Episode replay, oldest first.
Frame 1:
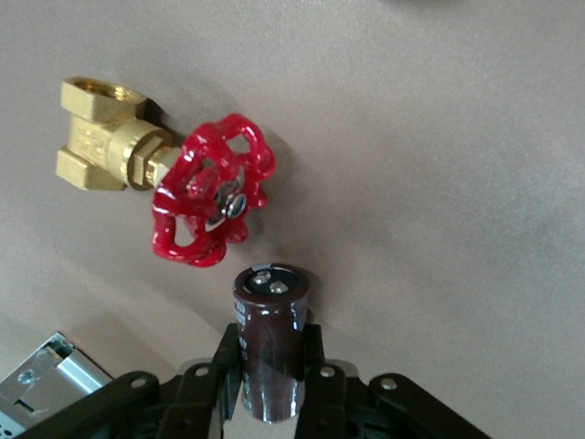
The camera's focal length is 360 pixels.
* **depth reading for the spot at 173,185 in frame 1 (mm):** 91
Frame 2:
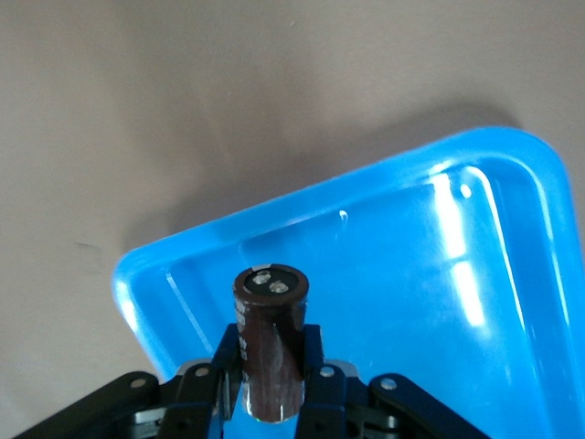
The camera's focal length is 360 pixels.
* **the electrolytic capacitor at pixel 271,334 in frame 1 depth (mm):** 128
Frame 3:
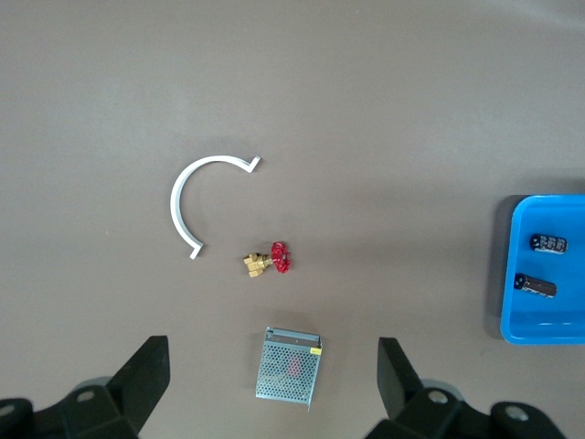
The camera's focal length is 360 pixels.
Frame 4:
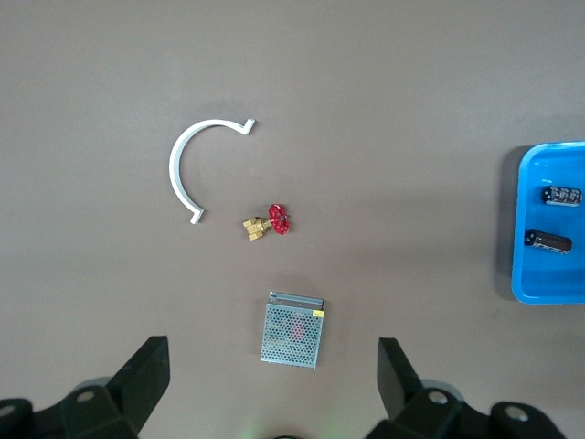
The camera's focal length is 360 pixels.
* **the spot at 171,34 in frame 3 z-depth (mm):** 547
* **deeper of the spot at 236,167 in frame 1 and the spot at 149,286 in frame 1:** spot at 149,286 in frame 1
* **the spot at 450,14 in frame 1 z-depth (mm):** 109
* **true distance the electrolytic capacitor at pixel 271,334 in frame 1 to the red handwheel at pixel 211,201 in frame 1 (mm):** 57
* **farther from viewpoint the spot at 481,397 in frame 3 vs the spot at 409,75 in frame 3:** spot at 481,397 in frame 3
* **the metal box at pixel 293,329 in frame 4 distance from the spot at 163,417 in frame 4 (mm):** 341
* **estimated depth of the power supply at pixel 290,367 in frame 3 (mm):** 614
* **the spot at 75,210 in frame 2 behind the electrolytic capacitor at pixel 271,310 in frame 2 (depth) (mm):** 127
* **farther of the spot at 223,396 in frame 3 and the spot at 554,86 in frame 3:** spot at 223,396 in frame 3
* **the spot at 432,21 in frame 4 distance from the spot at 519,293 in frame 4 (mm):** 459
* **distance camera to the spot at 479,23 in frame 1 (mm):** 108
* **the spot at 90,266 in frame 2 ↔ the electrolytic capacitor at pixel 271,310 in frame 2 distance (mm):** 204
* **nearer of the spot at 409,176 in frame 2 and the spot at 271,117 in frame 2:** spot at 409,176 in frame 2
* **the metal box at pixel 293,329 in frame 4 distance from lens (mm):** 615
